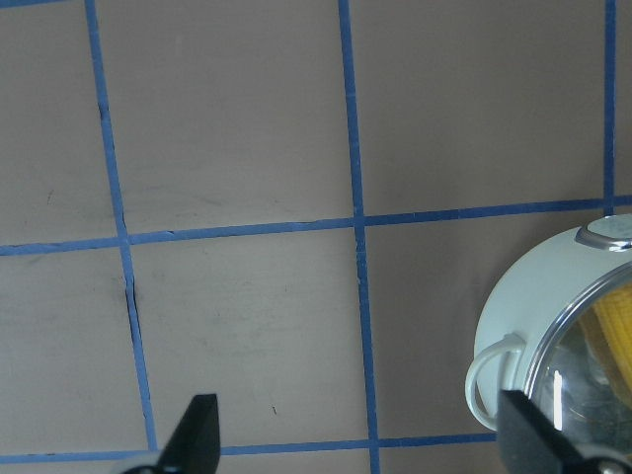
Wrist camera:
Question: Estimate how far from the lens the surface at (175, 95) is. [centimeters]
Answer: roughly 44.3cm

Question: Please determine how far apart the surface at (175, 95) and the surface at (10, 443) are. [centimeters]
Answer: roughly 42.8cm

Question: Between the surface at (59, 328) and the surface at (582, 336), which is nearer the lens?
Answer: the surface at (582, 336)

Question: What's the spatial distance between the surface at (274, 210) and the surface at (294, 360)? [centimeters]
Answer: roughly 15.9cm

